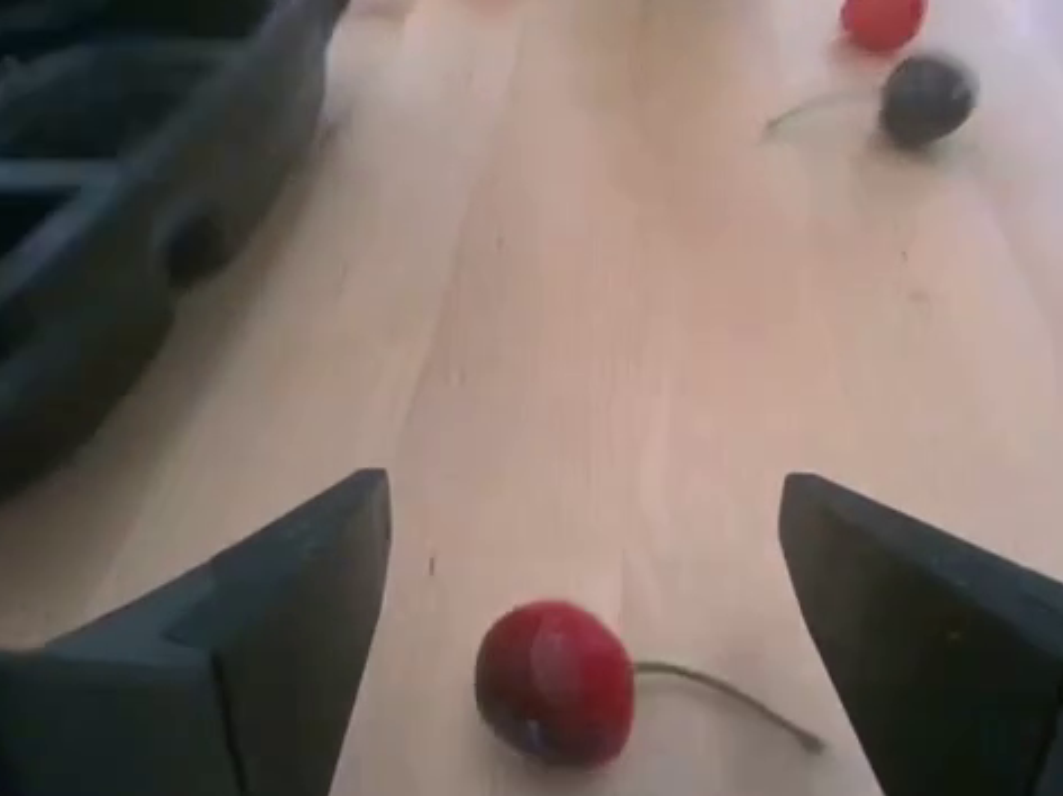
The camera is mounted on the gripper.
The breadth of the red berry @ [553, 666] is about 0.023m.
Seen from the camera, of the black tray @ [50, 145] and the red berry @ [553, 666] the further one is the black tray.
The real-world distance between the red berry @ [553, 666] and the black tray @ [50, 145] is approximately 0.226m.
